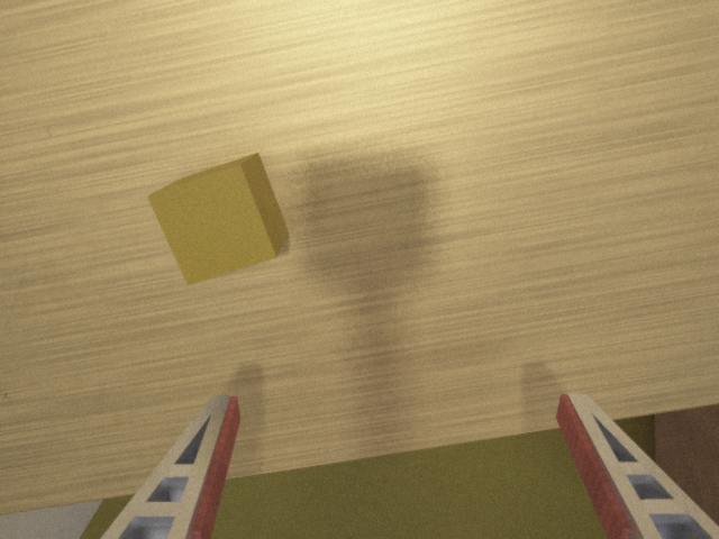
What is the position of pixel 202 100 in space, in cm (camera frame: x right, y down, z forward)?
(-4.4, -4.8, 15.7)

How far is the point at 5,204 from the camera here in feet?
0.549

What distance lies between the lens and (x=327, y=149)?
16.2 cm

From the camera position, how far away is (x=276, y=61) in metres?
0.154

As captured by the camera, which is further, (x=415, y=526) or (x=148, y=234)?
(x=415, y=526)

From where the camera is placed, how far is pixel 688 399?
0.188m

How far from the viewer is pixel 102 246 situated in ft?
0.562

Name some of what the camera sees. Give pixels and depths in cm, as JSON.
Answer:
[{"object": "cube", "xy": [220, 219], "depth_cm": 14.2}]

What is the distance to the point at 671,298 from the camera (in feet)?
0.577

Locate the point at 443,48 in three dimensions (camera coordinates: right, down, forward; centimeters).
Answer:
(2.3, -6.1, 15.3)

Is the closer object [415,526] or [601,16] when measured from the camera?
[601,16]

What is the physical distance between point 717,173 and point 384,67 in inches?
4.02

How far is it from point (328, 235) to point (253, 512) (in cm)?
128.6

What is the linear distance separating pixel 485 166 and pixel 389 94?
0.115 feet

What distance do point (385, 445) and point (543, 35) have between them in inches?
5.45

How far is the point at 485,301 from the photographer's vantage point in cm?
17.7

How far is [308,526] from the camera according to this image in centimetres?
130.6

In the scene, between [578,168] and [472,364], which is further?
[472,364]
